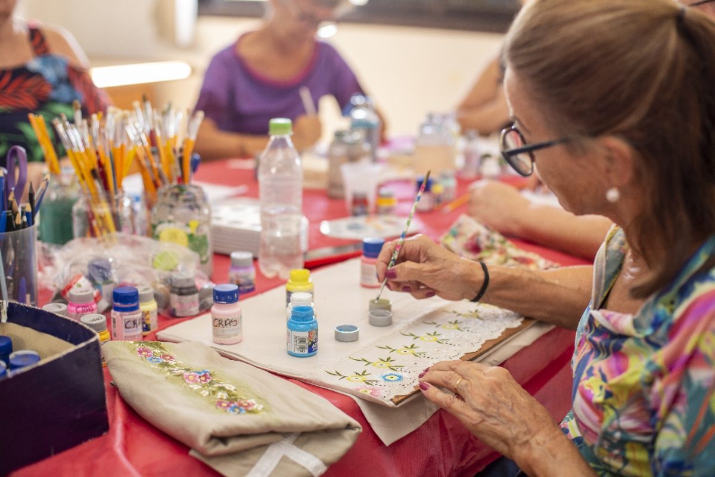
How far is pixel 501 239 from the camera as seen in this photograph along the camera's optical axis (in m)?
1.57

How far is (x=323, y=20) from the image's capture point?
2.88m

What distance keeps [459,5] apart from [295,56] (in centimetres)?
152

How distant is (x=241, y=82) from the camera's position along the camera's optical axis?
9.64 ft

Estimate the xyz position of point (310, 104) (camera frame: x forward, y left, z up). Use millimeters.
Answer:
(2730, 174, 499)

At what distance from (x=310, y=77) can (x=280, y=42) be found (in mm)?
196

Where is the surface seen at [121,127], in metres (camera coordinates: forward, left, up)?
(1.38, 0.44, 0.21)

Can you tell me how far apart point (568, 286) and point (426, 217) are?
25.8 inches

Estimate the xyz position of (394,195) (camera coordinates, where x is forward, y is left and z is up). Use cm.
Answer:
(203, -10, 12)

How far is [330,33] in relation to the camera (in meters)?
4.04

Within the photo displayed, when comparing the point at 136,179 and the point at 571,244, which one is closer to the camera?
the point at 571,244

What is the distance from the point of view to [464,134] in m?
3.19

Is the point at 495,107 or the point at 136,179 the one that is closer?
the point at 136,179

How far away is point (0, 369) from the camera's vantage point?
85cm

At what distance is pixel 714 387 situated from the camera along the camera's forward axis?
2.63 feet

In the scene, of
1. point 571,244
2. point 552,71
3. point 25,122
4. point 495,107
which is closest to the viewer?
point 552,71

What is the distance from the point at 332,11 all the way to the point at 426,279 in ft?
6.02

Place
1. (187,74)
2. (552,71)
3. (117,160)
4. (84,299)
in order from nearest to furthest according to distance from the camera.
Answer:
(552,71)
(84,299)
(117,160)
(187,74)

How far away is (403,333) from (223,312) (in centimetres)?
30

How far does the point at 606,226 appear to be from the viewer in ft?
5.17

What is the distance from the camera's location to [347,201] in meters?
1.99

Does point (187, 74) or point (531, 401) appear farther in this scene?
point (187, 74)

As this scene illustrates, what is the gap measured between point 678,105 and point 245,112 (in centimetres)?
229
